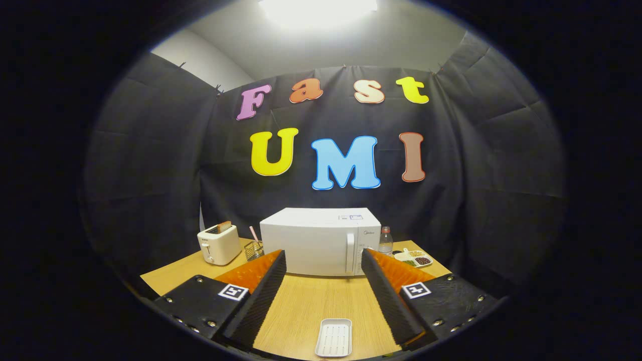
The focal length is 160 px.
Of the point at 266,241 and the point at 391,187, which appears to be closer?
the point at 266,241

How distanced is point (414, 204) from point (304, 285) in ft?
2.24

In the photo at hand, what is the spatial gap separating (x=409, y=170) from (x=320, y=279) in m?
0.71

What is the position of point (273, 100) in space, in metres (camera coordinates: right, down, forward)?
(-0.362, -0.689, 0.942)

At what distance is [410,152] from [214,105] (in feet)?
5.01

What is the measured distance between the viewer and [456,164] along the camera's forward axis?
71.5 centimetres

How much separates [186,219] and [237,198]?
0.45 meters

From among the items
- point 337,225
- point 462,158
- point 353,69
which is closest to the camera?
point 337,225

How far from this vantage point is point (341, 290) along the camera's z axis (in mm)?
415

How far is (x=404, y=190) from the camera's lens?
0.79m

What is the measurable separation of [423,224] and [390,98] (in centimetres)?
86.9

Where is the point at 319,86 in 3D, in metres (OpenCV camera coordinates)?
(-0.039, -0.758, 0.895)

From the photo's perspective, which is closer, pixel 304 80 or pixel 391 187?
pixel 391 187

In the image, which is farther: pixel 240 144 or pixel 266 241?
pixel 240 144

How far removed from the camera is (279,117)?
925mm

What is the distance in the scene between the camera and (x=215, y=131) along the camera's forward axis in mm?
981

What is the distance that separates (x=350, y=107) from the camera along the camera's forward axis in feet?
2.79

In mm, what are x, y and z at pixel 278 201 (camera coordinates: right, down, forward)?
(-266, 95, 900)

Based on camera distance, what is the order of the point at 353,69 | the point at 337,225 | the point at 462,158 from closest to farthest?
the point at 337,225, the point at 462,158, the point at 353,69

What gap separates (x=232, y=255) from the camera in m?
0.61

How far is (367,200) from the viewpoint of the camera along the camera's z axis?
2.689 ft

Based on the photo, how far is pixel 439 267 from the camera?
1.430 ft

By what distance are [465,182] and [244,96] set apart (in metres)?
1.67
